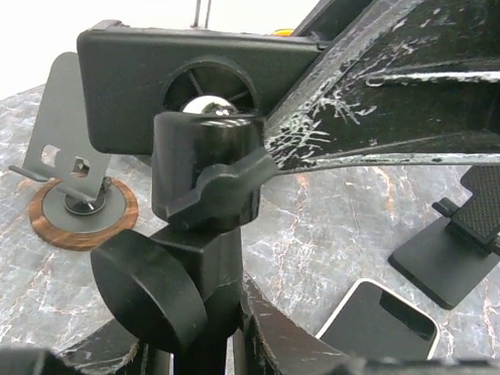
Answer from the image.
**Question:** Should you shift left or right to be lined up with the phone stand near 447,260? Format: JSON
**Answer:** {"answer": "right"}

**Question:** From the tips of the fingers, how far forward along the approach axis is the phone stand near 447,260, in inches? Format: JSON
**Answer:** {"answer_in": 5.5}

